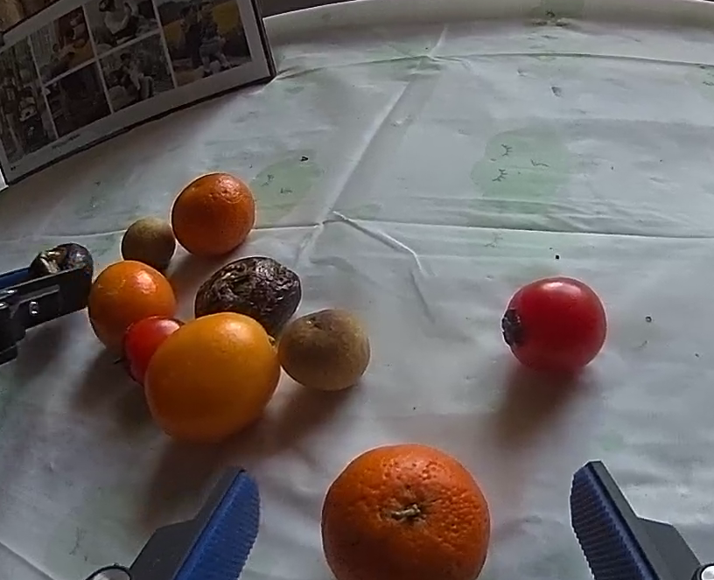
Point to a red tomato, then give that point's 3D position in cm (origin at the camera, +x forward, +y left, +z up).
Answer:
(556,325), at (13.7, -5.3, -0.9)

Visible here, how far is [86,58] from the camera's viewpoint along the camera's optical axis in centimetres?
39.5

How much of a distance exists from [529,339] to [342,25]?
387mm

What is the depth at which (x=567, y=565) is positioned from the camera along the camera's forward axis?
0.109 meters

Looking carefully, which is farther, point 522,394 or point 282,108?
point 282,108

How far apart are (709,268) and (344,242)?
142mm

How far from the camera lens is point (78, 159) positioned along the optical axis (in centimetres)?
41.7

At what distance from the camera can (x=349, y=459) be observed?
0.486 feet

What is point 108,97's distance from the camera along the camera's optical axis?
1.346 ft

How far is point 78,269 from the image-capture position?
0.702 feet

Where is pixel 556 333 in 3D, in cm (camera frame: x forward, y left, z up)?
(13.7, -5.3, -1.1)

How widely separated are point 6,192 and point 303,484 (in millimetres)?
455

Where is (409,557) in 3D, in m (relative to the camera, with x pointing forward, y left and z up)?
(0.097, -0.010, -0.053)

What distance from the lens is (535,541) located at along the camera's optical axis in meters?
0.116

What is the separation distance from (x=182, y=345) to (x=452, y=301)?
9.0cm

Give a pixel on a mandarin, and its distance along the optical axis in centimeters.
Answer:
[405, 527], 9.9 centimeters

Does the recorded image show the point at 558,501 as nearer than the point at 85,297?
Yes

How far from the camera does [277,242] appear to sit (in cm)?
23.3

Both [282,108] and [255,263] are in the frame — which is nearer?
[255,263]
